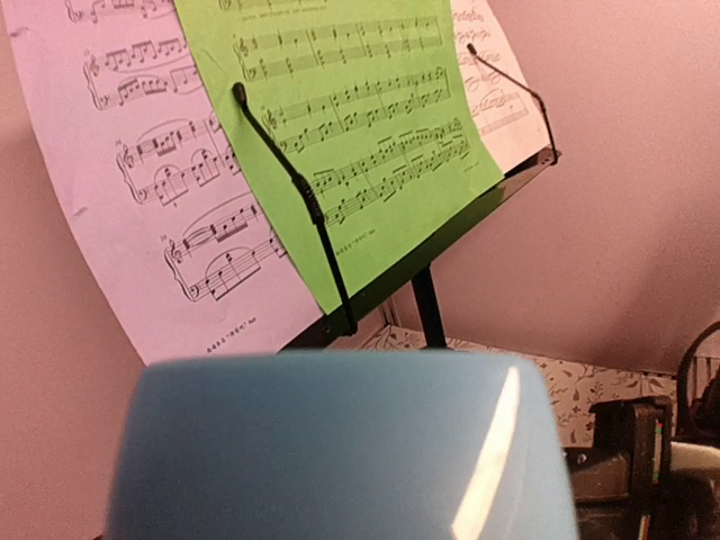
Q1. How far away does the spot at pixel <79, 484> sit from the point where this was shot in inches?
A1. Roughly 18.4 inches.

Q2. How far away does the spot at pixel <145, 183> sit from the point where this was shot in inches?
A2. Roughly 5.5 inches.

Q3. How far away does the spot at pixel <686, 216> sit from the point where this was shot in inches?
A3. Roughly 17.9 inches.

